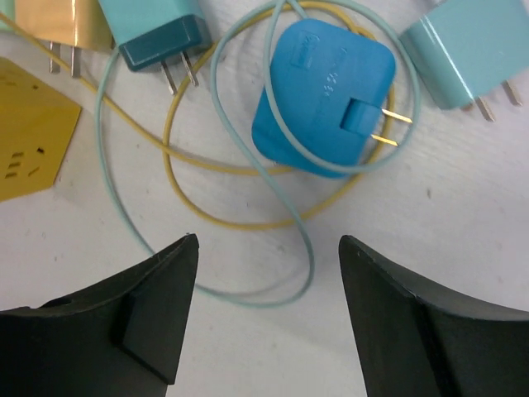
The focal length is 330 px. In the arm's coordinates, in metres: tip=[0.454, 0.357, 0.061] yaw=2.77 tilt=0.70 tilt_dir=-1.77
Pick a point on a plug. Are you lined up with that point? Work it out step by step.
Plug: at (157, 31)
Where the gripper would land if lowered vertically: (280, 219)
Error right in the image ≈ -0.054 m
Error up in the image ≈ 0.096 m
Image right, in the arm's axes = (cos(yaw), sin(yaw)) = (cos(2.77), sin(2.77)) = (-0.932, 0.363)
Image up, in the arm's axes = (-sin(yaw), cos(yaw)) = (-0.363, -0.932)
Move = error right · image right + error up · image up = -0.054 · (-0.932, 0.363) + 0.096 · (-0.363, -0.932) = (0.015, -0.109) m
New position = tip + move = (0.454, 0.357) + (0.015, -0.109) = (0.469, 0.248) m
Distance to move = √(0.015² + (-0.109)²) = 0.110 m
Lined up (within 0.02 m)? 0.110 ≥ 0.02, so no
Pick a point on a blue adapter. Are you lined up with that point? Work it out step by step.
Blue adapter: at (333, 74)
Where the gripper would land if lowered vertically: (280, 219)
Error right in the image ≈ 0.028 m
Error up in the image ≈ 0.075 m
Image right, in the arm's axes = (cos(yaw), sin(yaw)) = (cos(2.77), sin(2.77)) = (-0.932, 0.363)
Image up, in the arm's axes = (-sin(yaw), cos(yaw)) = (-0.363, -0.932)
Move = error right · image right + error up · image up = 0.028 · (-0.932, 0.363) + 0.075 · (-0.363, -0.932) = (-0.053, -0.060) m
New position = tip + move = (0.454, 0.357) + (-0.053, -0.060) = (0.401, 0.297) m
Distance to move = √((-0.053)² + (-0.060)²) = 0.080 m
Lined up (within 0.02 m)? 0.080 ≥ 0.02, so no
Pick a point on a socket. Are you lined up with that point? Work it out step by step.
Socket: at (39, 117)
Where the gripper would land if lowered vertically: (280, 219)
Error right in the image ≈ -0.123 m
Error up in the image ≈ 0.058 m
Image right, in the arm's axes = (cos(yaw), sin(yaw)) = (cos(2.77), sin(2.77)) = (-0.932, 0.363)
Image up, in the arm's axes = (-sin(yaw), cos(yaw)) = (-0.363, -0.932)
Move = error right · image right + error up · image up = -0.123 · (-0.932, 0.363) + 0.058 · (-0.363, -0.932) = (0.094, -0.099) m
New position = tip + move = (0.454, 0.357) + (0.094, -0.099) = (0.548, 0.258) m
Distance to move = √(0.094² + (-0.099)²) = 0.137 m
Lined up (within 0.02 m)? 0.137 ≥ 0.02, so no
